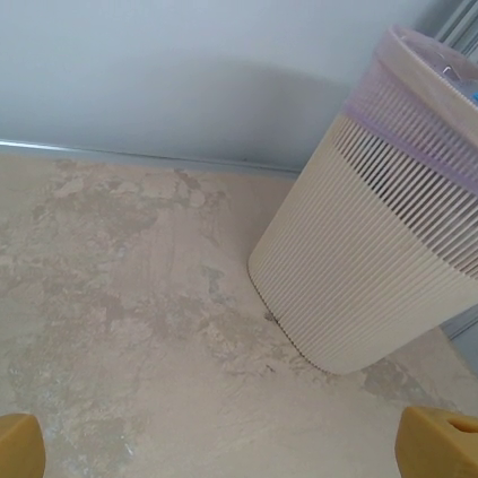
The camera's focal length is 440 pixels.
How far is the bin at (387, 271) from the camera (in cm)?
41.3
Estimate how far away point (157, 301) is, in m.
0.469
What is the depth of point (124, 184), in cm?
57.1
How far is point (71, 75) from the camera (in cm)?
57.5
